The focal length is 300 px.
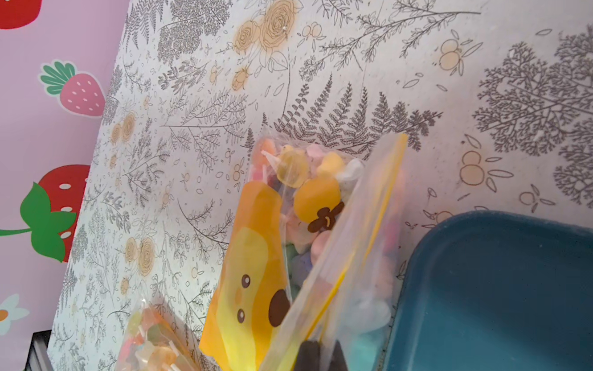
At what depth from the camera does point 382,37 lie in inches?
7.36

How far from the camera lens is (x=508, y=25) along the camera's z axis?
14.1cm

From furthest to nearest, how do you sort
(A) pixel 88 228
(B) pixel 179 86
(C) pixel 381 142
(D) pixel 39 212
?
(D) pixel 39 212
(A) pixel 88 228
(B) pixel 179 86
(C) pixel 381 142

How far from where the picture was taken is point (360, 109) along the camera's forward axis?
190mm

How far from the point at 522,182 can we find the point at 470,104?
0.145 ft

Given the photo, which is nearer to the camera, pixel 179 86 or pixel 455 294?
pixel 455 294

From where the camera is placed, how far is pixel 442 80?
158mm

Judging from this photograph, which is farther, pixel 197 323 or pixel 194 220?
pixel 194 220

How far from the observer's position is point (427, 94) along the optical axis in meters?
0.16

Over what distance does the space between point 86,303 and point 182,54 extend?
13.54 inches

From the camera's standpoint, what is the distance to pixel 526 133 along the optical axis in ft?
0.42

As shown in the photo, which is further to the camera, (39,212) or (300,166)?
(39,212)

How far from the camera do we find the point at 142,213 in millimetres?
365

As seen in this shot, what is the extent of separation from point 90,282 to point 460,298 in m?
0.48

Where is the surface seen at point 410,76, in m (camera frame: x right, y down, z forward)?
(0.067, -0.059, 0.171)

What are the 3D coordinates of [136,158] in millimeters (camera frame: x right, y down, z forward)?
(-202, -31, 398)

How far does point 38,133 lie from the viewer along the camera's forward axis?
0.51 meters

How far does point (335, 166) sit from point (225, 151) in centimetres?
13.0

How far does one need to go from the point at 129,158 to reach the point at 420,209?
387 millimetres

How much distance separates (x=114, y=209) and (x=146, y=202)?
0.09 metres

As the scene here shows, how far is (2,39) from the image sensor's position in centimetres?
46.2

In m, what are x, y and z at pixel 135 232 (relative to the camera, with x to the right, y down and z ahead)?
(-0.190, 0.053, 0.370)

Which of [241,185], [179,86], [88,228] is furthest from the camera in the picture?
[88,228]
